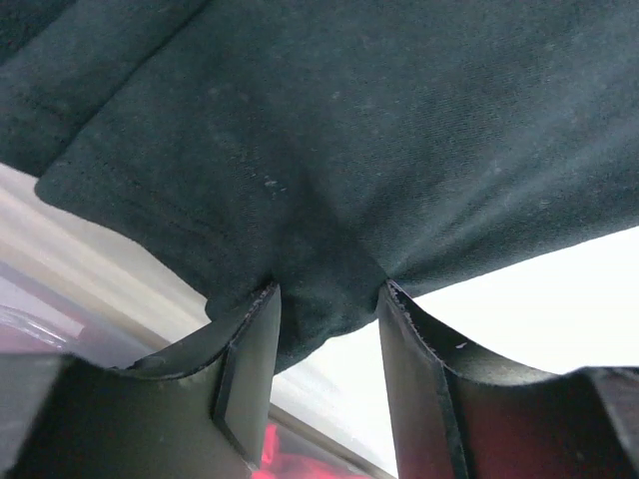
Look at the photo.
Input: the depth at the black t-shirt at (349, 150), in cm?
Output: 11.2 cm.
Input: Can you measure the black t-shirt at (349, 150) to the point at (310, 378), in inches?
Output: Roughly 4.8 in.
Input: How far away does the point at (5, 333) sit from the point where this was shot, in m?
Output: I'd say 0.164 m.
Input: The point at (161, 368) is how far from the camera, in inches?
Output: Looks like 2.6 in.
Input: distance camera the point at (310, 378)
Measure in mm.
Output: Close to 190 mm.
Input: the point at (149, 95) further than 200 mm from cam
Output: no
